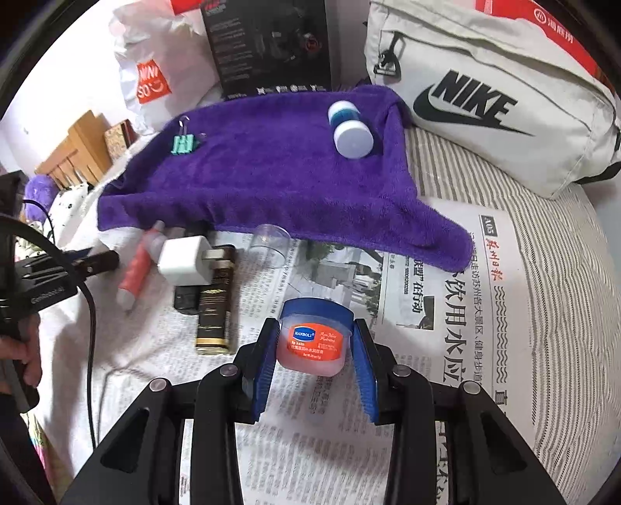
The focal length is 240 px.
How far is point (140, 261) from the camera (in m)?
0.164
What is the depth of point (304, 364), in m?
0.104
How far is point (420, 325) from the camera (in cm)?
13.0
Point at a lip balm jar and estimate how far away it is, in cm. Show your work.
Pixel: (315, 326)
Edge pixels: (307, 373), (320, 298)
Span in the image = √((320 - 307)² + (373 - 298)²) = 76 px
Real span ≈ 3.6 cm
Depth = focal length × real span / span in the image = 240 × 3.6 / 76 = 11.4 cm
